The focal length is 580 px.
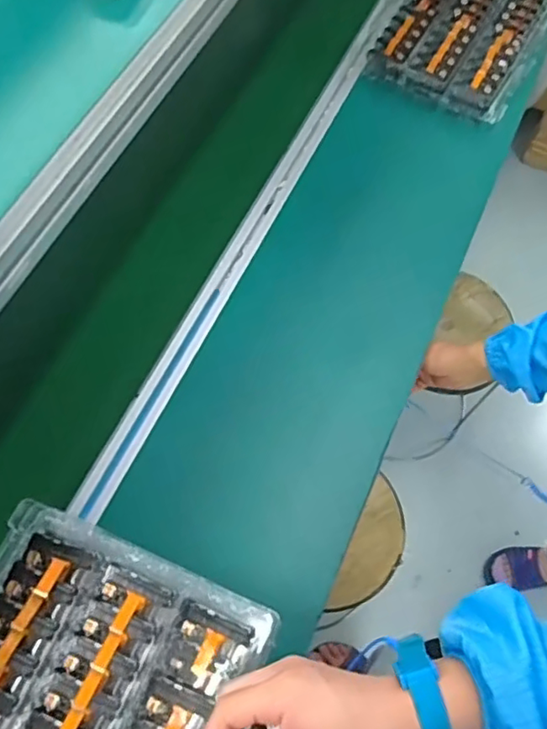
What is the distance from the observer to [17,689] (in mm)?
533

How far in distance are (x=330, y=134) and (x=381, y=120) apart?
0.100m

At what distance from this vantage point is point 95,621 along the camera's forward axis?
1.831ft

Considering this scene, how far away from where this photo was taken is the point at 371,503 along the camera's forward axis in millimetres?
1079

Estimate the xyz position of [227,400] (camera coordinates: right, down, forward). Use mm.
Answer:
(-65, 50, 828)

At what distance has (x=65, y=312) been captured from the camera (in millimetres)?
827

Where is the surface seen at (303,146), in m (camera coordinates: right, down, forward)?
(0.053, -0.379, 1.016)

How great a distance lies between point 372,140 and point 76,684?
921 mm

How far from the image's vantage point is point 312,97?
1086mm

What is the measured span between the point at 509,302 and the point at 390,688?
7.528ft

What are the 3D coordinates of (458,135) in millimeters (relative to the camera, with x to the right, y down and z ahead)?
(329, -408, 1035)

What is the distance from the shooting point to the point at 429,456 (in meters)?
1.648

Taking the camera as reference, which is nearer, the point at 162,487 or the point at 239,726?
the point at 239,726

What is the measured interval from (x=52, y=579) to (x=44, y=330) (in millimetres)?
372

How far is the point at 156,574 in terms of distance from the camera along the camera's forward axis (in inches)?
22.77

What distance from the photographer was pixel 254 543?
784 millimetres

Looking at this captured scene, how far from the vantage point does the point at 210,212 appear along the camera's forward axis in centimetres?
86.6

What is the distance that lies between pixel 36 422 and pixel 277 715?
564 millimetres

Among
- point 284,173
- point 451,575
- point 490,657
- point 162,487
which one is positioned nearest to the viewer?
point 490,657

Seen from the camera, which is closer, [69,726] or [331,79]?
[69,726]

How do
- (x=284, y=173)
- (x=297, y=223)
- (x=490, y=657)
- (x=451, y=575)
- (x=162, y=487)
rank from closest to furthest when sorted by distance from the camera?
(x=490, y=657) → (x=162, y=487) → (x=297, y=223) → (x=284, y=173) → (x=451, y=575)

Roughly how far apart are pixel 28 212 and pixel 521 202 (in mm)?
2143
